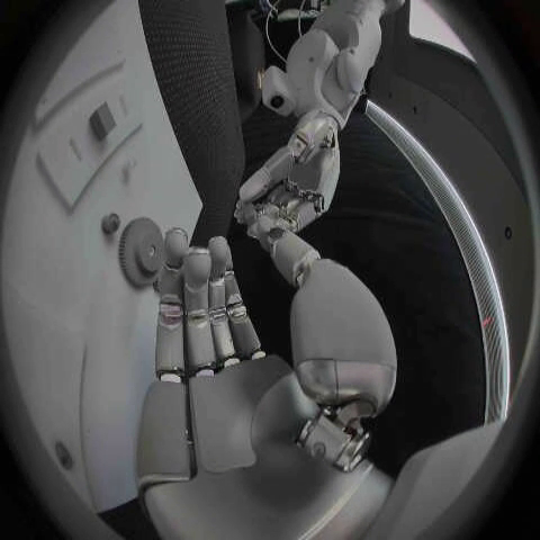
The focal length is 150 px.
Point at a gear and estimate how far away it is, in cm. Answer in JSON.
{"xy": [140, 249], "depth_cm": 12.0}
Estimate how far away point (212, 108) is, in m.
0.261
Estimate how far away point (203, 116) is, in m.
0.235
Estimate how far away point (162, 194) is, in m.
0.164
